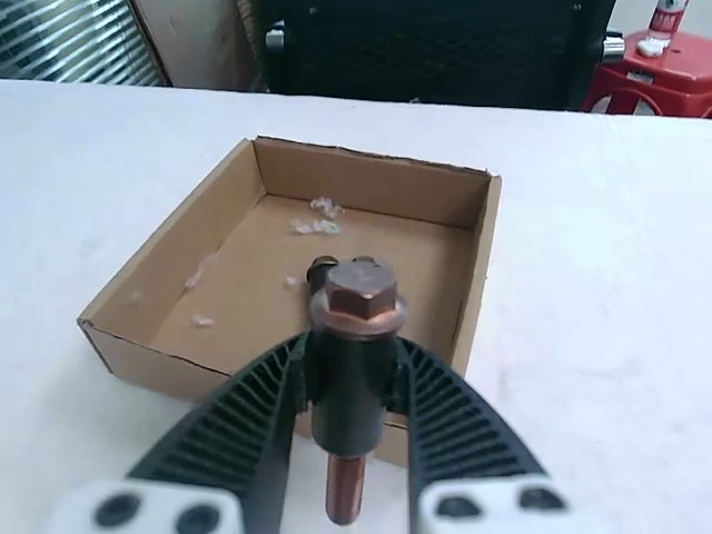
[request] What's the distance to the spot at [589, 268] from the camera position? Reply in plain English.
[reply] The depth is 277 mm.
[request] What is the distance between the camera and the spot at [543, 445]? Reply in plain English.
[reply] That's 206 mm.
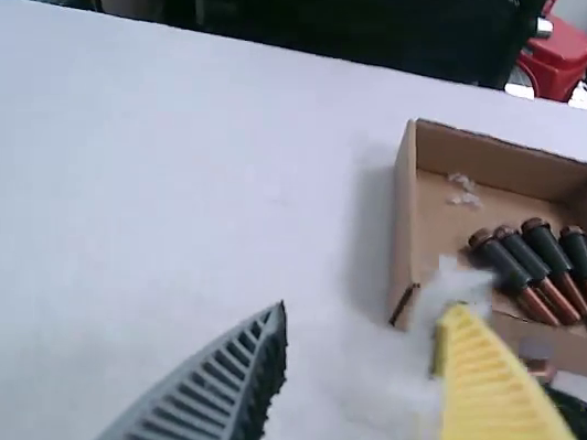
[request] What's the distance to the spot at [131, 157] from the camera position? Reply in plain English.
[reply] The depth is 359 mm.
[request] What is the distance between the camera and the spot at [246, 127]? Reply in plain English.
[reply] That's 398 mm.
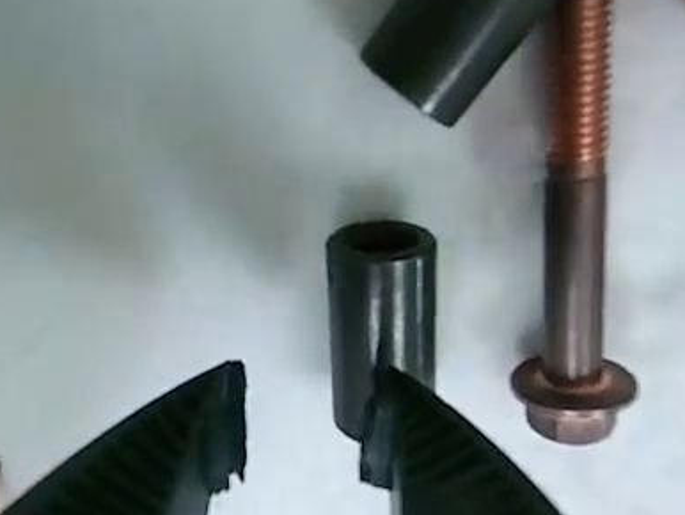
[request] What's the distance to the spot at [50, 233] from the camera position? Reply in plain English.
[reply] The depth is 134 mm.
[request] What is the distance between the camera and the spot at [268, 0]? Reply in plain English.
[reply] That's 123 mm.
